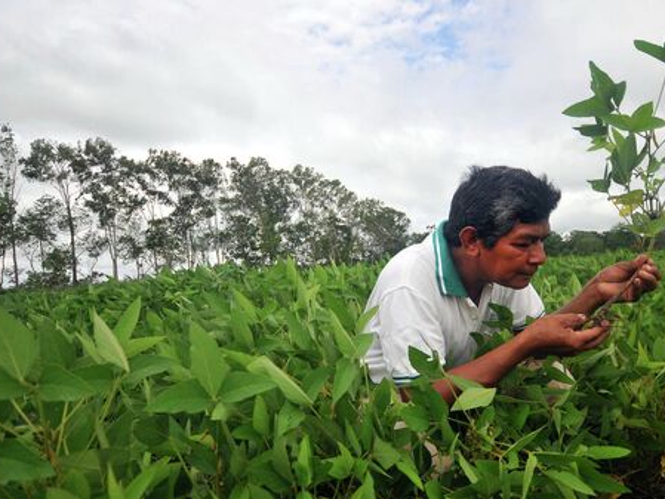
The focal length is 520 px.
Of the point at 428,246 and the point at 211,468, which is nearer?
the point at 211,468

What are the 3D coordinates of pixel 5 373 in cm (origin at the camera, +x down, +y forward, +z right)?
(17, 75, -44)

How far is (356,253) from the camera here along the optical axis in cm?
7110

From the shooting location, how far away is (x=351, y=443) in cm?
98

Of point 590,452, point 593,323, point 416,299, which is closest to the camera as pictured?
point 590,452

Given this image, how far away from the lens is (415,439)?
109cm

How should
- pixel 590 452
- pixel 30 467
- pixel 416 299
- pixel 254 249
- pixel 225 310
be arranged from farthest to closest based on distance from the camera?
1. pixel 254 249
2. pixel 225 310
3. pixel 416 299
4. pixel 590 452
5. pixel 30 467

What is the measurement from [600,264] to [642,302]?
3712 millimetres

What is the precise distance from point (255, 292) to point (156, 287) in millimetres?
1768

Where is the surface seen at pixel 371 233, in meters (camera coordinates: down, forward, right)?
(-2.42, 77.47, 5.80)

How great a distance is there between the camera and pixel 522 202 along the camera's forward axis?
5.92ft

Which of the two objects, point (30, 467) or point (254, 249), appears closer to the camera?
point (30, 467)

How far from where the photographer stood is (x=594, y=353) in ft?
4.98

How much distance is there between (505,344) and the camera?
4.55 ft

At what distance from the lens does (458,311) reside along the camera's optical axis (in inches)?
82.7

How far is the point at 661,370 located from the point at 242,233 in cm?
6194

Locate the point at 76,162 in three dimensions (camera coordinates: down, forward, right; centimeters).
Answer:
(-818, 5114, -2384)

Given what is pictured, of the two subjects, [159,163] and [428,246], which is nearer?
[428,246]

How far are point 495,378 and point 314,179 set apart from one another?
65.9 meters

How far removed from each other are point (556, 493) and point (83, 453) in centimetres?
86

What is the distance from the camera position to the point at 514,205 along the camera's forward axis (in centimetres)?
180

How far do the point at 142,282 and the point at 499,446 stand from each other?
5298mm

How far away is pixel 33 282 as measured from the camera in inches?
1703
